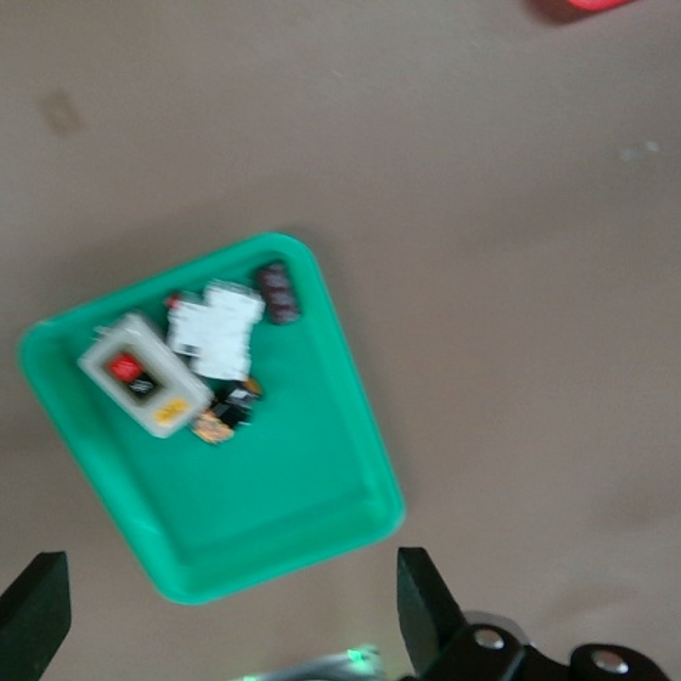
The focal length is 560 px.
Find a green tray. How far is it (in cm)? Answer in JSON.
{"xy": [220, 519], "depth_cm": 57.1}
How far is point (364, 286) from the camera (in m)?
0.491
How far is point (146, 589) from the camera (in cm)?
60.0
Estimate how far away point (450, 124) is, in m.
0.446
